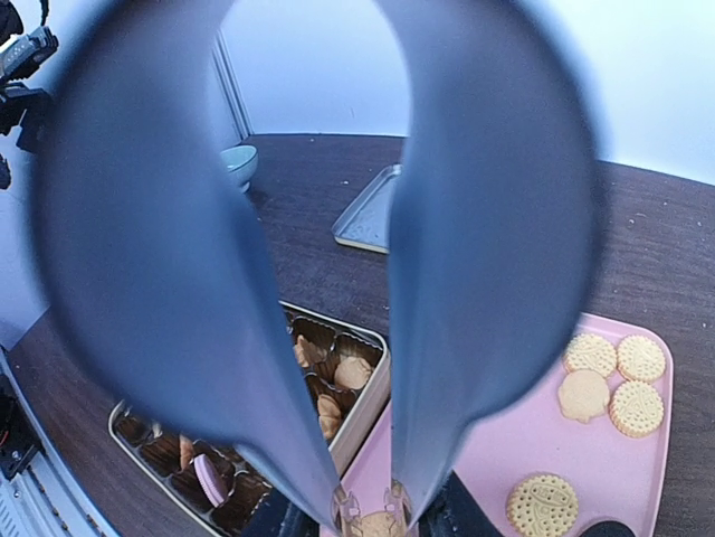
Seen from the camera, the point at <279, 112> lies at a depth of 79 cm.
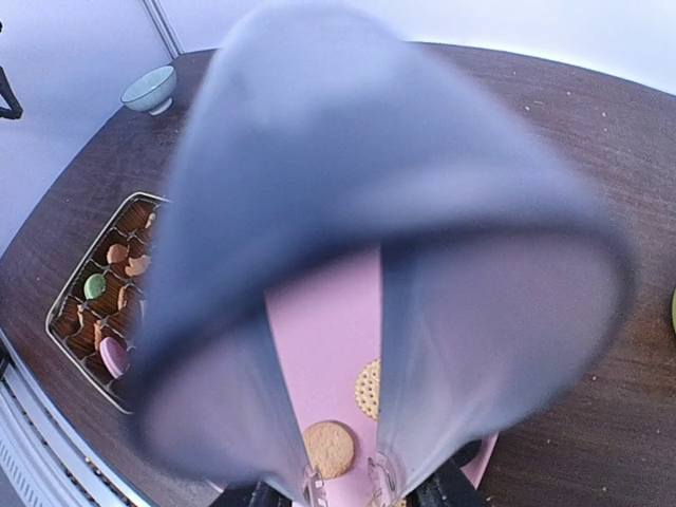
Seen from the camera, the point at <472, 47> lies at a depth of 49 cm.
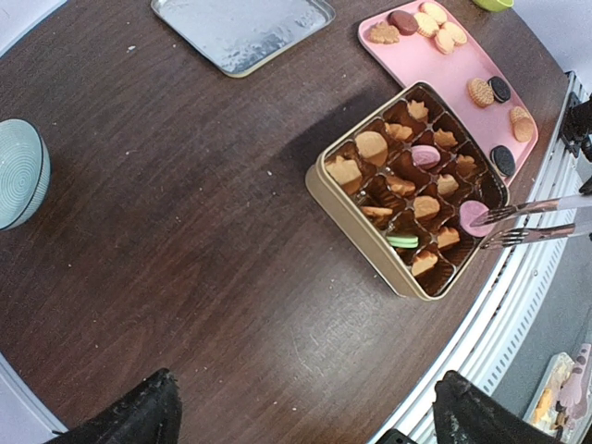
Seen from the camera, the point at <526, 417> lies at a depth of 35 cm.
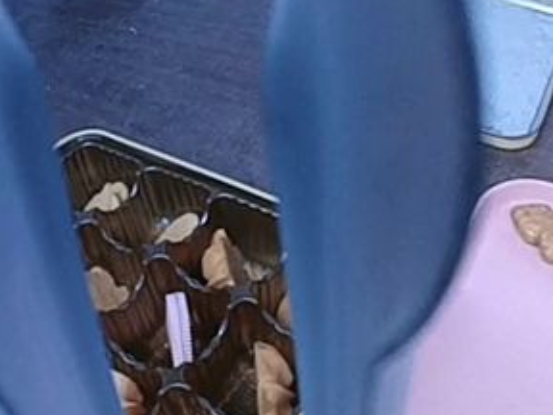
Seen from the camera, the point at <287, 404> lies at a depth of 22 cm.
